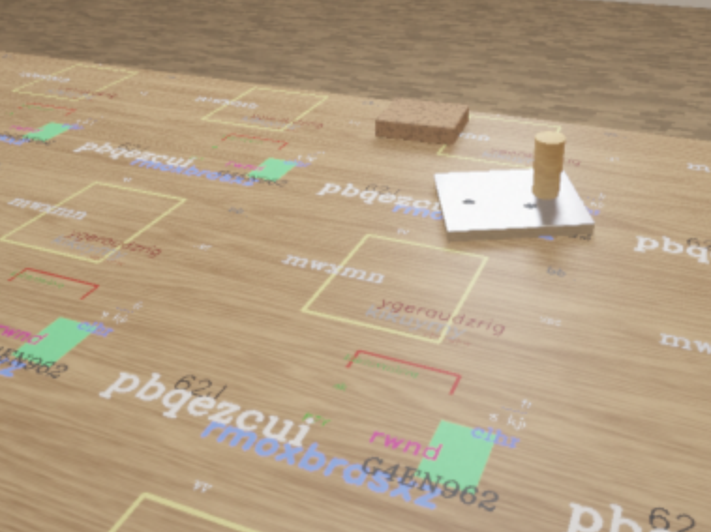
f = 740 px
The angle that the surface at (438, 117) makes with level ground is 1 degree.
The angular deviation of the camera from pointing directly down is 57 degrees.
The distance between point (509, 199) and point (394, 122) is 0.144m.
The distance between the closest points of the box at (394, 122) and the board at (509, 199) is 0.066m.
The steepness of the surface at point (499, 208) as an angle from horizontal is 0 degrees.
